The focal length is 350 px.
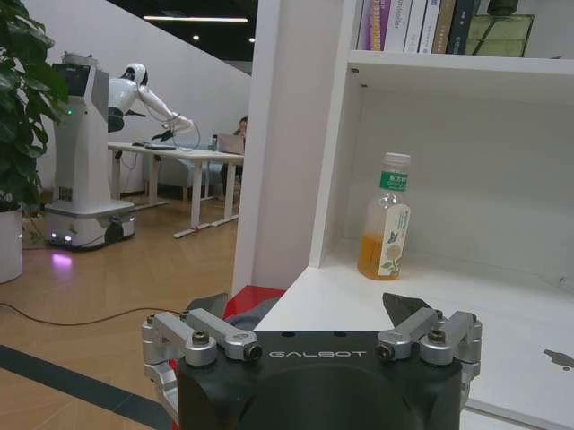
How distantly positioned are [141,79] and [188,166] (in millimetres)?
1535

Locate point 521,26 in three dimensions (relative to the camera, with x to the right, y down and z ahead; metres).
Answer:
(0.360, -0.299, 0.540)

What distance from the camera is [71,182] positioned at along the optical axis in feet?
8.079

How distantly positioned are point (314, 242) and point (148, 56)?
187.84 inches

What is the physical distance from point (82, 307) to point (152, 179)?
2456mm

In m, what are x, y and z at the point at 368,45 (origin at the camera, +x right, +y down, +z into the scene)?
(0.129, -0.282, 0.564)

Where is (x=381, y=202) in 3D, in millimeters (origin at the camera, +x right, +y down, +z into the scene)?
(147, -28, 554)

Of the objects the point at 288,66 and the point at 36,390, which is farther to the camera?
the point at 36,390

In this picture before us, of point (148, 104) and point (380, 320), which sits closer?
point (380, 320)

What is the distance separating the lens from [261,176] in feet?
2.805

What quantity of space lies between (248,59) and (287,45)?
226.32 inches

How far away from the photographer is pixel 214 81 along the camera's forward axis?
5.823 m

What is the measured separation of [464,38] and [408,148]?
0.251 m

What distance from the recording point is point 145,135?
4455 mm

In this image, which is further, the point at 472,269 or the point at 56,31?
the point at 56,31

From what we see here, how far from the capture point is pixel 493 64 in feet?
1.530

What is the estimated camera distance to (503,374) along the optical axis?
33.2cm

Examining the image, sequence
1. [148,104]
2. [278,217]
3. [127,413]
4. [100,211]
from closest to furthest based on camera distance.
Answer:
[278,217], [127,413], [100,211], [148,104]

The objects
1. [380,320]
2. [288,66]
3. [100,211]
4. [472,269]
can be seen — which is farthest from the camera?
[100,211]

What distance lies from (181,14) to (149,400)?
6.183 metres

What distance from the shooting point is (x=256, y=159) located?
0.851 meters

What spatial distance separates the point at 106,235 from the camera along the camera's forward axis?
2.661 metres

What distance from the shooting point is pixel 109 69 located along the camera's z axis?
154.55 inches
